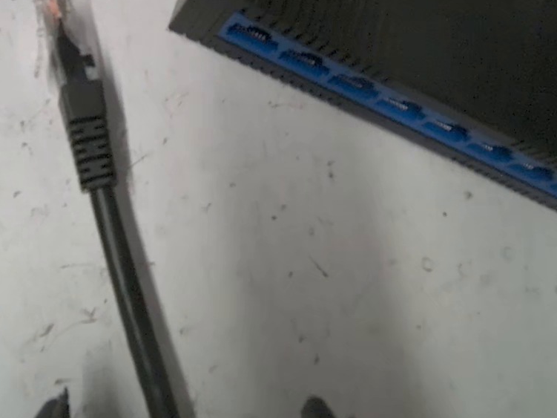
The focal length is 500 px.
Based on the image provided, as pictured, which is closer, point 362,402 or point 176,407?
point 176,407

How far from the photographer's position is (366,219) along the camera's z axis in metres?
0.146

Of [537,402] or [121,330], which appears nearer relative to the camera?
[121,330]

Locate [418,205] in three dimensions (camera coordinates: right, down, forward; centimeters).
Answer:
(3.8, -0.2, 15.4)

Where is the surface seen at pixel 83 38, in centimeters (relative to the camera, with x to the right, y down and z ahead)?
(-4.8, -4.0, 11.4)

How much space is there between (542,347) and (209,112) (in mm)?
118

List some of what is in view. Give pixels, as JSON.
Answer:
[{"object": "black Ethernet cable", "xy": [132, 287]}]

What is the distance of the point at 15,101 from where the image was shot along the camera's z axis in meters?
0.106

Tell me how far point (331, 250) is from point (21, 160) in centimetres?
8.2

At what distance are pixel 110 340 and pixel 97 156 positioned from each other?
4.0cm

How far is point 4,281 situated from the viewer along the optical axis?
0.342ft

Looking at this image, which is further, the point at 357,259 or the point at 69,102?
the point at 357,259

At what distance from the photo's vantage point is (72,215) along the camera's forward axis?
0.111 meters

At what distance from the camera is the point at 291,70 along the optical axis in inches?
5.07

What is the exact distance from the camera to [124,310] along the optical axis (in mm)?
113

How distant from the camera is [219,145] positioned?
0.421ft

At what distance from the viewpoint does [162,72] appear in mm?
122

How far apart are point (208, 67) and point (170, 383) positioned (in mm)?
74
